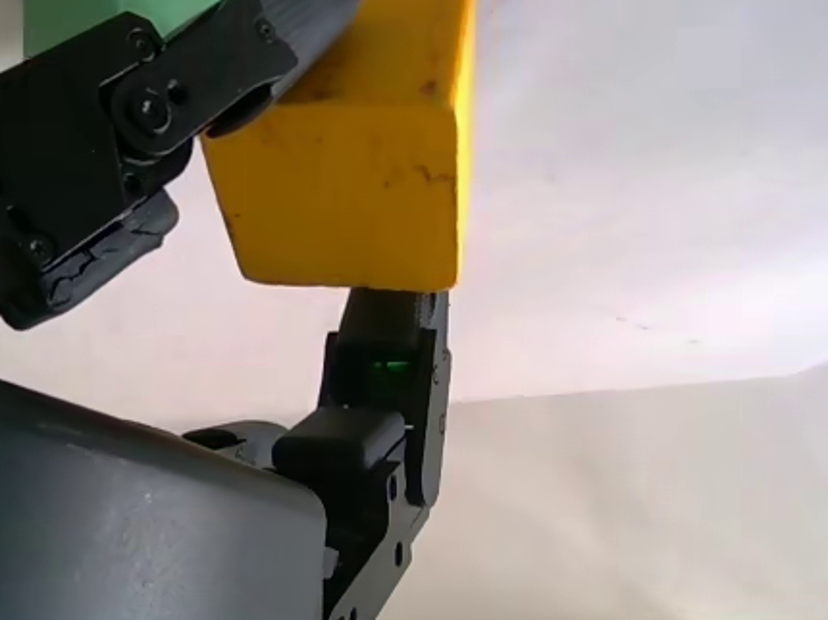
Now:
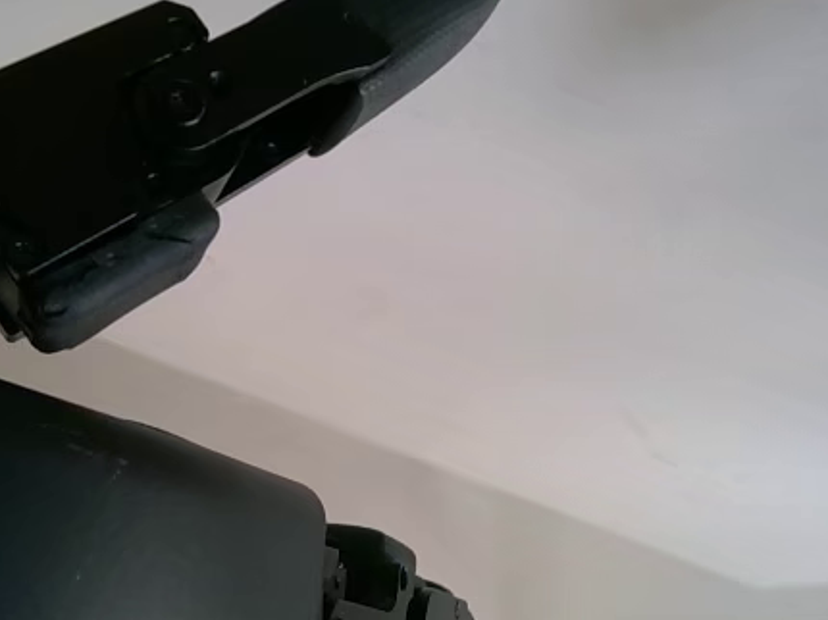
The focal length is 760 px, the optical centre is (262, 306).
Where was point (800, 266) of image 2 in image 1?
[678, 170]
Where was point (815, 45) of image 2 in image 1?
[596, 33]
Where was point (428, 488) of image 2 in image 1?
[454, 427]
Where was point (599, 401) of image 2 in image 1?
[566, 315]
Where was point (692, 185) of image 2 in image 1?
[552, 155]
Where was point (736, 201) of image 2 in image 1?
[597, 150]
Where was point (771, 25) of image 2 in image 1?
[551, 35]
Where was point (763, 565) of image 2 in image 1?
[776, 364]
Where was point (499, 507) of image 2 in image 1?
[525, 414]
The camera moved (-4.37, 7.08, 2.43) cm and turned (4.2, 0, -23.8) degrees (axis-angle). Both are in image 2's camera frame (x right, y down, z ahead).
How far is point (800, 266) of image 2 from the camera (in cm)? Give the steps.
Match in image 1: (678, 170)
Lens distortion: small
With the camera's turn undone = (678, 170) rotated by (-4.2, 0, 23.8) degrees = (685, 404)
Disparity in y = 404 − 266 = 138 px
Pixels from centre = 404 − 306 = 98 px
Depth = (focal length × move down − pixels from centre × move ahead) ÷ disparity = (760 × 7.08 − 98 × 2.43) ÷ 138 = (5380.8 − 238.14) ÷ 138 = 5142.66 ÷ 138 = 37.3 cm
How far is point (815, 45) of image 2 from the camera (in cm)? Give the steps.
Match in image 1: (596, 33)
Lens distortion: small
With the camera's turn undone = (596, 33) rotated by (-4.2, 0, 23.8) degrees = (660, 247)
Disparity in y = 247 − 45 = 202 px
Pixels from centre = 247 − 306 = -59 px
Depth = (focal length × move down − pixels from centre × move ahead) ÷ disparity = (760 × 7.08 − (-59) × 2.43) ÷ 202 = (5380.8 − (-143.37)) ÷ 202 = 5524.17 ÷ 202 = 27.3 cm
